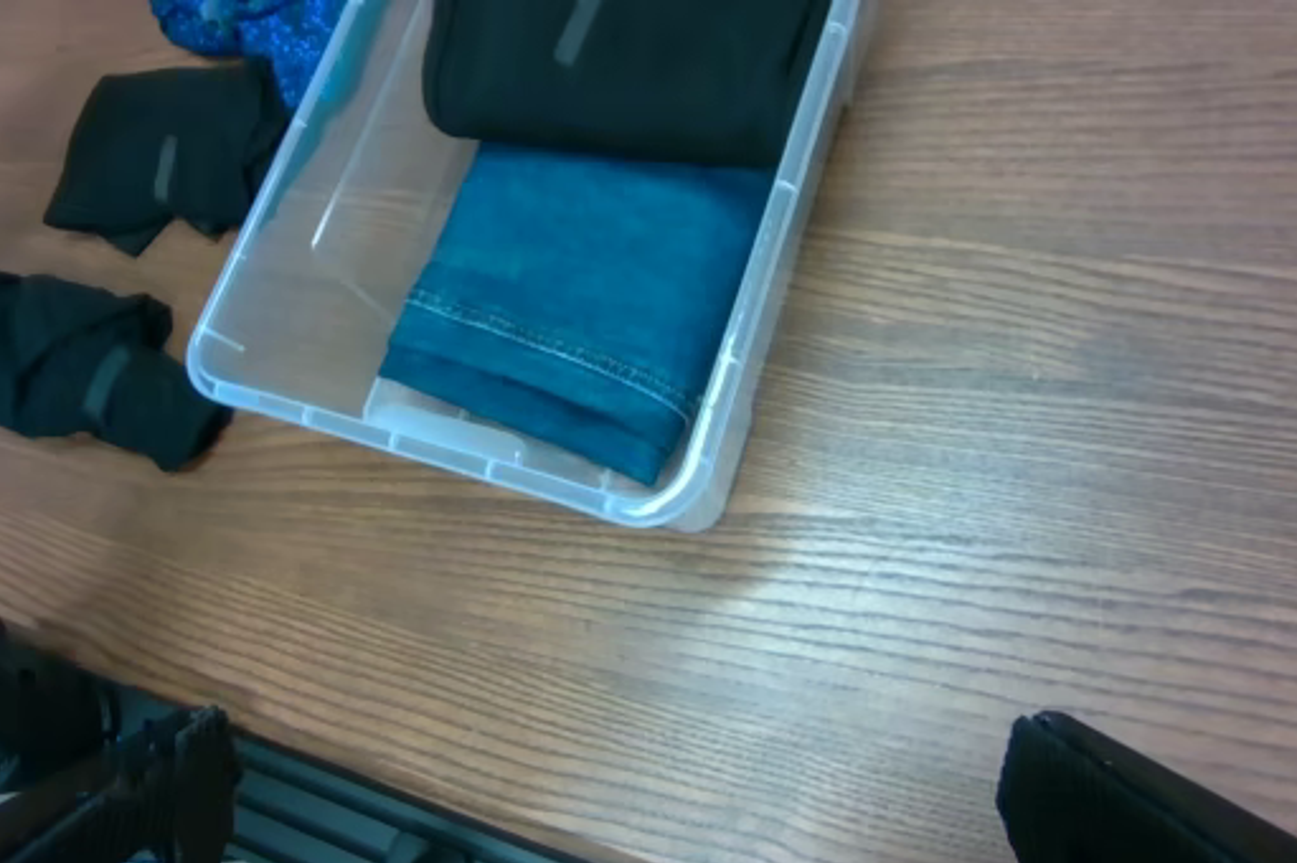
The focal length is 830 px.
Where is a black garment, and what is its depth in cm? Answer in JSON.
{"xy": [46, 354], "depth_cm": 56.7}
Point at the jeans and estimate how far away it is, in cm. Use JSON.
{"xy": [559, 331], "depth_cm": 44.1}
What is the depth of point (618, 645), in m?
0.446
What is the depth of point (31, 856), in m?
0.063
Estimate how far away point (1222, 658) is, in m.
0.364
